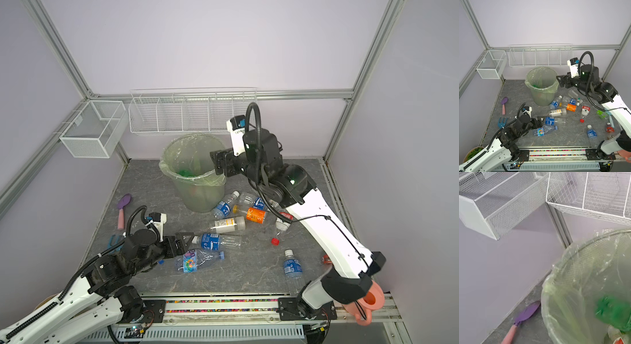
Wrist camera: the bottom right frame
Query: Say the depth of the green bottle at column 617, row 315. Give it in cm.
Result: 48.6 centimetres.
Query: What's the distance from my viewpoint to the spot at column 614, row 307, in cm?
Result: 49.4 centimetres.
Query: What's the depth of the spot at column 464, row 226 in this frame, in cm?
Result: 70.8 centimetres.
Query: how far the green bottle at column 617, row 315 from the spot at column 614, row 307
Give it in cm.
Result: 1.9 centimetres.
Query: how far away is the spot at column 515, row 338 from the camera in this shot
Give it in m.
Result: 0.738 metres.
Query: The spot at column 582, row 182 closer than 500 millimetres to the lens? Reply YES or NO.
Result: NO.
